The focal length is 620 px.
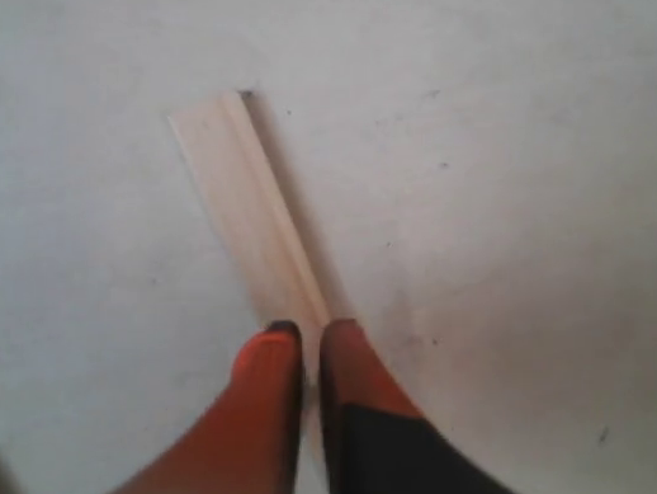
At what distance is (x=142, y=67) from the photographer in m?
0.145

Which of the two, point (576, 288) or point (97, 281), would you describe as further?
point (576, 288)

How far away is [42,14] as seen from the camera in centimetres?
13.9

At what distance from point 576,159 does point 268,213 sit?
0.084m

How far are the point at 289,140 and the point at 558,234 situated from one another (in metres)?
0.077

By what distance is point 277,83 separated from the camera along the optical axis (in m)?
0.152

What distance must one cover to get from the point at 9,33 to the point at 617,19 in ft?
0.499

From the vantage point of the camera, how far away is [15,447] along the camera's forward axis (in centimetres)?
15.2

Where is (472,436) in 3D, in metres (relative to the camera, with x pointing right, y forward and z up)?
(0.018, 0.081, -0.023)

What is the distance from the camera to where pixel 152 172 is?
0.149 metres

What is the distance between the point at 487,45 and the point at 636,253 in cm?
7.0

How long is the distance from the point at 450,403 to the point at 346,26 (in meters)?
0.100

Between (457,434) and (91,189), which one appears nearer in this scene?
(457,434)

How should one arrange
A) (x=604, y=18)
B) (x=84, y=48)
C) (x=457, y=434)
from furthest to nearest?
(x=604, y=18) → (x=84, y=48) → (x=457, y=434)

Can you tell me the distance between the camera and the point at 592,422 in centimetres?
18.1

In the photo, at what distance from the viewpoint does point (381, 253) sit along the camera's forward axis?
0.163m

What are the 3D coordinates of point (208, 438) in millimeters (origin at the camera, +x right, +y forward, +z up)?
(-15, 80, -24)

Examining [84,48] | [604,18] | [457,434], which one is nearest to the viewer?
[457,434]

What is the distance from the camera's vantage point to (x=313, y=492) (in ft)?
0.543

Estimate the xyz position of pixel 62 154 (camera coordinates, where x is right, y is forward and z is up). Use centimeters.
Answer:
(-6.3, 14.5, 2.2)

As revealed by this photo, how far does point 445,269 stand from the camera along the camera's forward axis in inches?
6.55

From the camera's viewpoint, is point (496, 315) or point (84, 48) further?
point (496, 315)

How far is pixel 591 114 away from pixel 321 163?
7.4 centimetres
